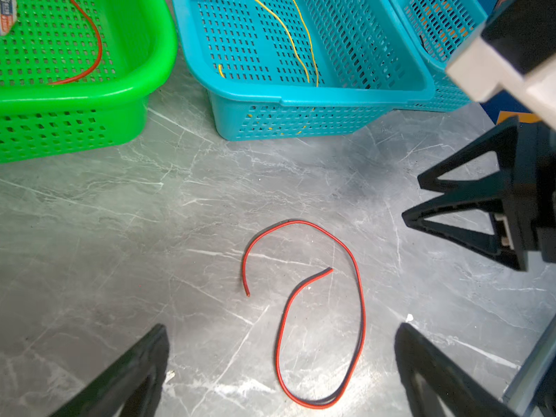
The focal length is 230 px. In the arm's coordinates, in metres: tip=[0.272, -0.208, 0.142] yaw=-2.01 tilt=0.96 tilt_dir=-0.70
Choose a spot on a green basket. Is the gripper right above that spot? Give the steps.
Green basket: at (74, 106)
Going straight down, the gripper lands at: (234, 329)
Offset right in the image ≈ -0.115 m
Offset up in the image ≈ 0.112 m
Image right, in the arm's axes = (cos(yaw), sin(yaw)) = (cos(-2.01), sin(-2.01)) = (-0.425, -0.905)
Image up, in the arm's axes = (-sin(yaw), cos(yaw)) = (0.905, -0.425)
Move = offset right × image right + offset up × image up = -0.115 × (-0.425, -0.905) + 0.112 × (0.905, -0.425) = (0.150, 0.056) m
Goal = tip + move = (0.272, -0.208) + (0.150, 0.056) = (0.422, -0.152) m
Distance to move = √(0.150² + 0.056²) = 0.160 m
Lined up (within 0.02 m)? 0.160 ≥ 0.02, so no
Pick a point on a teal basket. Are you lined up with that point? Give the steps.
Teal basket: at (220, 29)
Going straight down, the gripper lands at: (234, 329)
Offset right in the image ≈ -0.050 m
Offset up in the image ≈ 0.352 m
Image right, in the arm's axes = (cos(yaw), sin(yaw)) = (cos(-2.01), sin(-2.01)) = (-0.425, -0.905)
Image up, in the arm's axes = (-sin(yaw), cos(yaw)) = (0.905, -0.425)
Move = offset right × image right + offset up × image up = -0.050 × (-0.425, -0.905) + 0.352 × (0.905, -0.425) = (0.340, -0.104) m
Goal = tip + move = (0.272, -0.208) + (0.340, -0.104) = (0.612, -0.312) m
Distance to move = √(0.340² + (-0.104)²) = 0.356 m
Lined up (within 0.02 m)? 0.356 ≥ 0.02, so no
